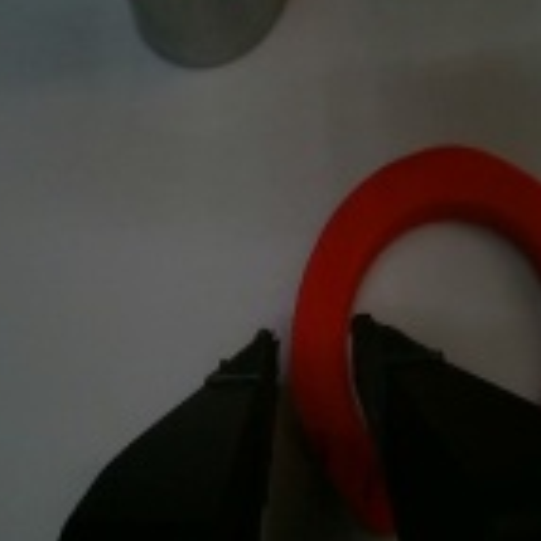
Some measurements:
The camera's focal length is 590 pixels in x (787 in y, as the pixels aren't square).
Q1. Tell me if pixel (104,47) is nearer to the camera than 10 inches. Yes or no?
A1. Yes.

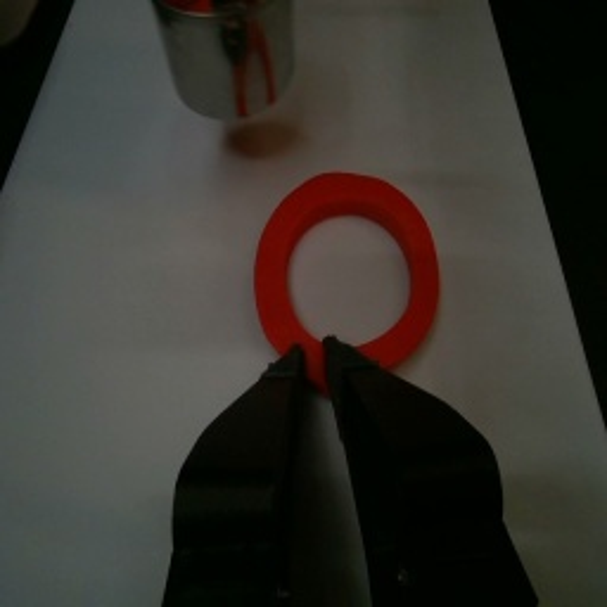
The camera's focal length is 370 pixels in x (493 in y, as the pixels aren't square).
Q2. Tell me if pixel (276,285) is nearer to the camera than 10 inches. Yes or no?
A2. Yes.

